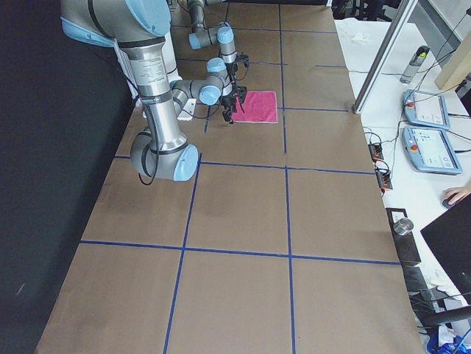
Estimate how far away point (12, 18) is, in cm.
72.3
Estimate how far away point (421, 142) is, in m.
1.427
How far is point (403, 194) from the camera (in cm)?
127.4
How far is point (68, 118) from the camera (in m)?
1.029
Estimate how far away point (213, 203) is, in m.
1.130
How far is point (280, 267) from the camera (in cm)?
98.0
